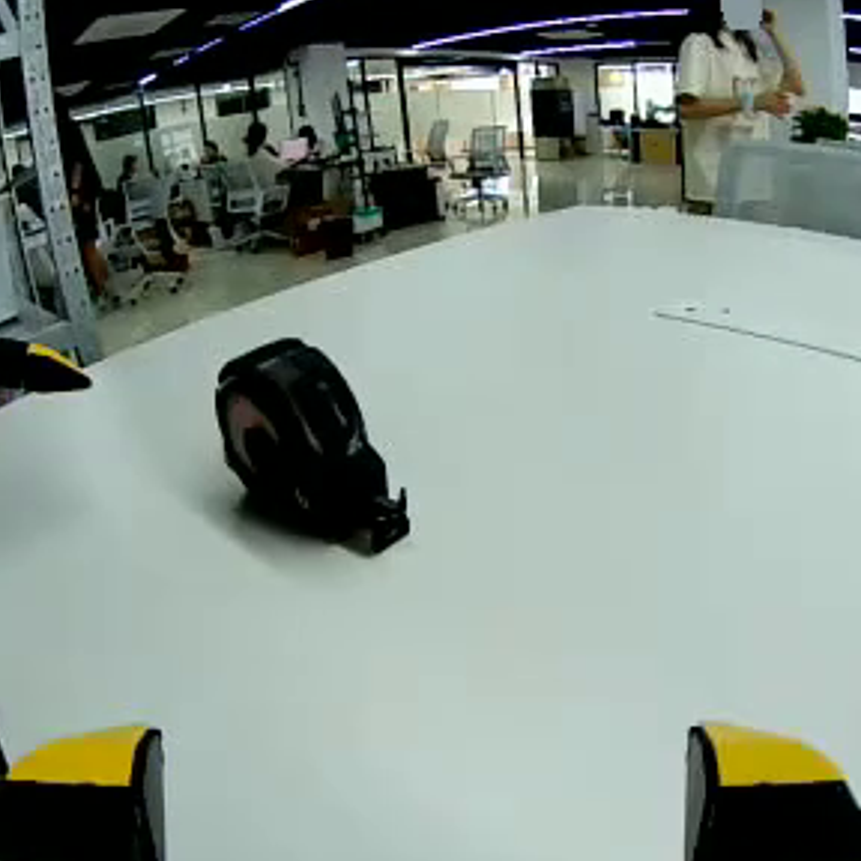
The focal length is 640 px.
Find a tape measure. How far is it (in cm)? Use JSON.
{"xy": [306, 443], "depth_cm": 27.7}
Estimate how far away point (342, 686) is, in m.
0.22
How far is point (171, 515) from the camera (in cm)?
33.1
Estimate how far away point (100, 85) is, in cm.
462.9
